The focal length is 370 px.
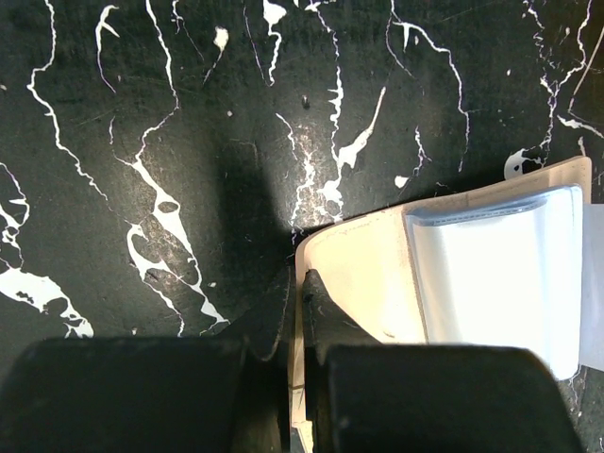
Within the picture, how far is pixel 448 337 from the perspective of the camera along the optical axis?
16.4 cm

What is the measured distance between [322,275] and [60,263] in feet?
0.345

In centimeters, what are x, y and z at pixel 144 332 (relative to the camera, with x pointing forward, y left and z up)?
(15.8, 6.8, -4.4)

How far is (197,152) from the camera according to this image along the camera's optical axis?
5.55 inches

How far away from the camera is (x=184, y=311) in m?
0.158

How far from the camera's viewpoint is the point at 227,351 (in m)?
0.034

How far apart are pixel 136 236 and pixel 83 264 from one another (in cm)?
2.4

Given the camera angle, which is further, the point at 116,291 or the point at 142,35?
the point at 116,291

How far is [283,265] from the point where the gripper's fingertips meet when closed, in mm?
13

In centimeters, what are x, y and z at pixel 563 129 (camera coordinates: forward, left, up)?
(16.6, -11.9, 4.6)

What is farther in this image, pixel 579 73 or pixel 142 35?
pixel 579 73

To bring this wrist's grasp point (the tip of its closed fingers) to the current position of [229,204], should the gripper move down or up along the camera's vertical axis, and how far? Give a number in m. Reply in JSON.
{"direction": "up", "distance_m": 0.030}

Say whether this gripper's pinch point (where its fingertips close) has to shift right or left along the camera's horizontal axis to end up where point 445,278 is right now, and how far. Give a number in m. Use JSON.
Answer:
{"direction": "right", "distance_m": 0.061}

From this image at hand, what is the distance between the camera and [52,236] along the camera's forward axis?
0.459ft

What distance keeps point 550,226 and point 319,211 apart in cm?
9.0

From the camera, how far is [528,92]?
158 millimetres

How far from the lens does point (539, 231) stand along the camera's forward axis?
0.462ft

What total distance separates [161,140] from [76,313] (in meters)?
0.080

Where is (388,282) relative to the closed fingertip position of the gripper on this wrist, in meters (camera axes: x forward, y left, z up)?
(0.018, -0.040, -0.005)

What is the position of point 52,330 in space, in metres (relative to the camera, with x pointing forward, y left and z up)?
(0.150, 0.104, -0.042)

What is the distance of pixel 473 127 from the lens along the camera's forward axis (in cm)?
15.8

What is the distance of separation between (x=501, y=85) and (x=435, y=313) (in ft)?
0.336

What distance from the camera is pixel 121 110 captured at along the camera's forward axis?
13.2 centimetres

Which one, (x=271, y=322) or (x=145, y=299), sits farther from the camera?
(x=145, y=299)

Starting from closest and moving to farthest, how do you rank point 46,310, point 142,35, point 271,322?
1. point 271,322
2. point 142,35
3. point 46,310

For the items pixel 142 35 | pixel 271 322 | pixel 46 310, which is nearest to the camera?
pixel 271 322
